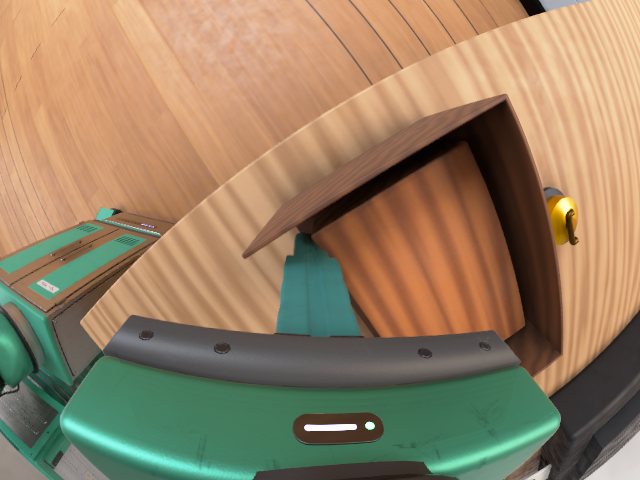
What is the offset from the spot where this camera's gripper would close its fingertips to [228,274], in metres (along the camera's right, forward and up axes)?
(-0.089, 0.070, -0.031)

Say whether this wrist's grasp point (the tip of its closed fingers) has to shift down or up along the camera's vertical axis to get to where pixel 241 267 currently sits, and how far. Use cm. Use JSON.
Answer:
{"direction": "down", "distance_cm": 2.3}

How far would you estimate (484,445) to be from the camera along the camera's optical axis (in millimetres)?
40

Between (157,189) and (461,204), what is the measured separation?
1177 millimetres

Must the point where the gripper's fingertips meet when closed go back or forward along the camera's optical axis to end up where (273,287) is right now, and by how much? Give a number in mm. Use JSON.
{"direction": "forward", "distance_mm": 73}

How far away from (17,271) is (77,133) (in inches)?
37.22

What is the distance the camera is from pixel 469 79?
8.17 inches

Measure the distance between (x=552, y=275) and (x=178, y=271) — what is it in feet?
1.154

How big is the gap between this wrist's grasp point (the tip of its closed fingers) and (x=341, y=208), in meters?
0.043

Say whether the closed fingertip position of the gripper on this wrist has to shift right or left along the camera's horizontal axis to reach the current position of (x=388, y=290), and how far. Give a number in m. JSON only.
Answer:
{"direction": "right", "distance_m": 0.056}

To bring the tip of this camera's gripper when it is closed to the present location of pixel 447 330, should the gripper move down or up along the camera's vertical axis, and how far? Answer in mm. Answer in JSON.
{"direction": "down", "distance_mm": 66}

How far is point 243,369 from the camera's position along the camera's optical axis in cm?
6.1

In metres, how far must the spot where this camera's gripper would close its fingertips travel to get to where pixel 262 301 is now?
0.114

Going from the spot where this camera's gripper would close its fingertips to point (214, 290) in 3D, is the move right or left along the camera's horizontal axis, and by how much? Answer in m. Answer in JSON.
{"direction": "left", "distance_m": 0.110}

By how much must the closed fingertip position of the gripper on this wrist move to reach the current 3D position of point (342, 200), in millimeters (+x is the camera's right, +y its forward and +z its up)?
(26, 0, 37)

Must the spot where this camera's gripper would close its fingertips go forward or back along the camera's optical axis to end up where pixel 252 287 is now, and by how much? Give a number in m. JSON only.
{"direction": "forward", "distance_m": 0.074}

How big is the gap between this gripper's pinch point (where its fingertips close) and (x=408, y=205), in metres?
0.083

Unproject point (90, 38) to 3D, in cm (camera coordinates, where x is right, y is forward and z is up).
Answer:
(-118.3, 74.9, 103.9)

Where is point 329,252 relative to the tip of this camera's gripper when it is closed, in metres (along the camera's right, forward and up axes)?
(0.015, -0.035, -0.002)

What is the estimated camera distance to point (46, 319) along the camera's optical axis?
0.322 m
